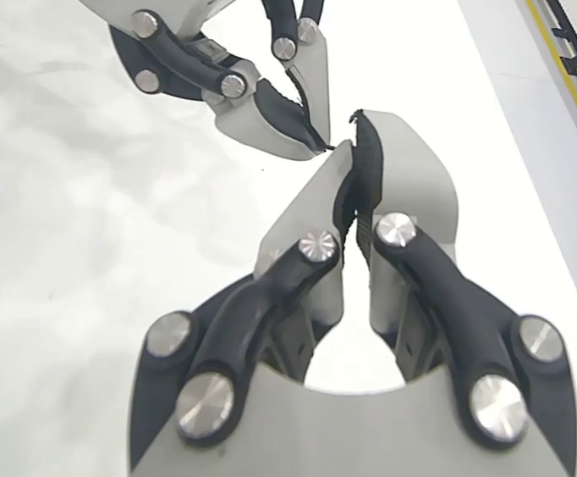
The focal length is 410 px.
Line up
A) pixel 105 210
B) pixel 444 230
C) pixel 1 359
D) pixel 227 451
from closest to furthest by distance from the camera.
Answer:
pixel 227 451
pixel 444 230
pixel 1 359
pixel 105 210

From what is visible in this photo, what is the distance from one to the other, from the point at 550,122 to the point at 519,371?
2163 millimetres

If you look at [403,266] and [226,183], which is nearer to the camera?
[403,266]

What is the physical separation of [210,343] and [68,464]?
0.721 ft

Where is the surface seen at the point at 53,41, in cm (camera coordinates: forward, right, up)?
(28.6, -16.8, 14.6)

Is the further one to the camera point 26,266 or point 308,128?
point 26,266

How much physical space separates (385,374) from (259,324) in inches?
11.17

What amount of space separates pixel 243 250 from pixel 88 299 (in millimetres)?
98

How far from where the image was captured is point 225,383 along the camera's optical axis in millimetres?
73

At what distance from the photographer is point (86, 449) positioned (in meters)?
0.26

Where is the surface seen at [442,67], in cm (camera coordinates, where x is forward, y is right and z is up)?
(46.1, 21.7, 23.6)

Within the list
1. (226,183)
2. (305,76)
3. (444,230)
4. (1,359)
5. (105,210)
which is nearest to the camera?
(444,230)

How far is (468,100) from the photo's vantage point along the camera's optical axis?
0.47 meters

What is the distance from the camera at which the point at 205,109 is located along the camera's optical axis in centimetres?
32.1

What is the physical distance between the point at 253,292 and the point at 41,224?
0.755ft

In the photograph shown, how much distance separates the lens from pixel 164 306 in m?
0.28

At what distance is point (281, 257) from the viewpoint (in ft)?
0.30

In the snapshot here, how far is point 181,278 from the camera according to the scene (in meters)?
0.29

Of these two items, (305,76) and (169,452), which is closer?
(169,452)

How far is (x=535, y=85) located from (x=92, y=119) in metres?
2.14

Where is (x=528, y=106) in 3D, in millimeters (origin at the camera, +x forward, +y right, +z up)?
(1631, 1220, 652)

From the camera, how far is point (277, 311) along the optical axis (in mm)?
84

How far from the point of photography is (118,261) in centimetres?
27.9
